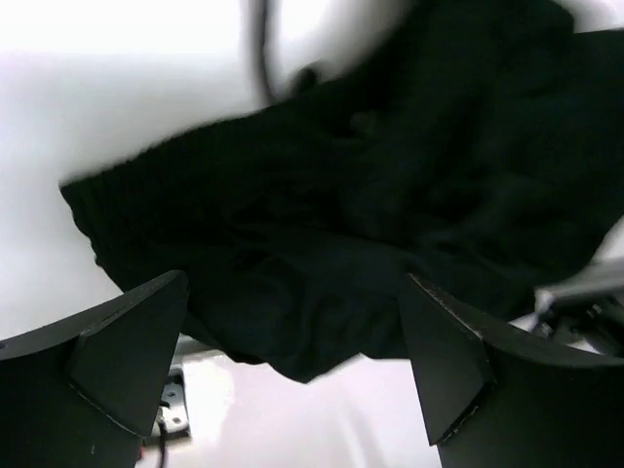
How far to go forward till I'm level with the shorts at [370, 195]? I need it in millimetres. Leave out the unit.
86
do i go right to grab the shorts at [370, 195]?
yes
